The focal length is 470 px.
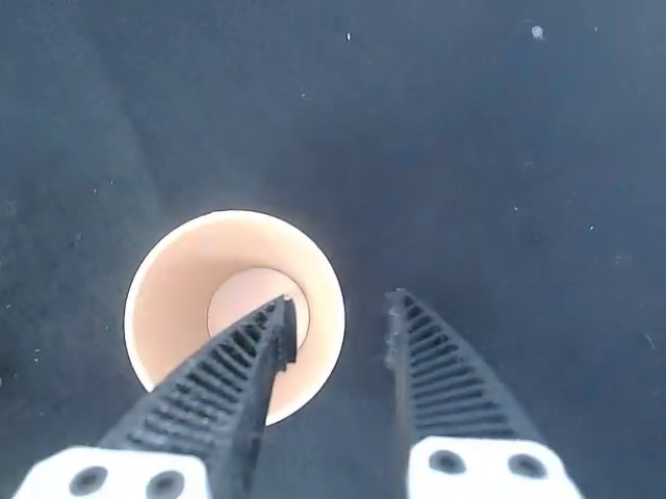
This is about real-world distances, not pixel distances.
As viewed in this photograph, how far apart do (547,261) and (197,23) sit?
255 millimetres

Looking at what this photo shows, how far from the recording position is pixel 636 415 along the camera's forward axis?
0.908 feet

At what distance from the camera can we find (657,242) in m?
0.288

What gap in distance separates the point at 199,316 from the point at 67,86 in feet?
0.526

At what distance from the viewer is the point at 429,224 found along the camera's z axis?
11.11 inches

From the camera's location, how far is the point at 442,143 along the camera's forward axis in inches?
11.32

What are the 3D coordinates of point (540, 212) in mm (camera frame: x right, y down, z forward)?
(129, -19, 286)

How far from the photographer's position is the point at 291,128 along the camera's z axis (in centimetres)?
28.4

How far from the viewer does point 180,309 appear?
0.220 metres

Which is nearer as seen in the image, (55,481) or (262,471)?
(55,481)

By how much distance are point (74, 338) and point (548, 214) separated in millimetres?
285

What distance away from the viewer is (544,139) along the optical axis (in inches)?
11.46

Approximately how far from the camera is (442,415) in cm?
9.4

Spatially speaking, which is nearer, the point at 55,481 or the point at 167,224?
the point at 55,481

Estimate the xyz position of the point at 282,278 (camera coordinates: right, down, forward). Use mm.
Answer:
(-25, 19, 264)

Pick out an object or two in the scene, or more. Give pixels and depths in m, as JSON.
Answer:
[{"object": "top cup", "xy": [187, 311], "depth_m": 0.229}]

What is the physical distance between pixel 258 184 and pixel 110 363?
130mm
